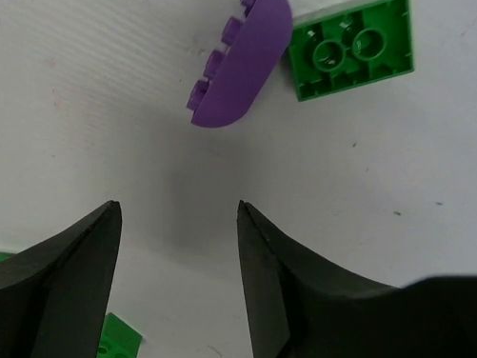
**Question:** If the purple lego at (237, 71) were spun around to face directly toward the green lego at (351, 44), which side of the picture would it be facing, left or right?
**Answer:** Right.

**Question:** Counting items across the picture from one side, which side, right or left, should you count from for the green lego at (351, 44) to be counted before the purple lego at (237, 71)?
**Answer:** Right.

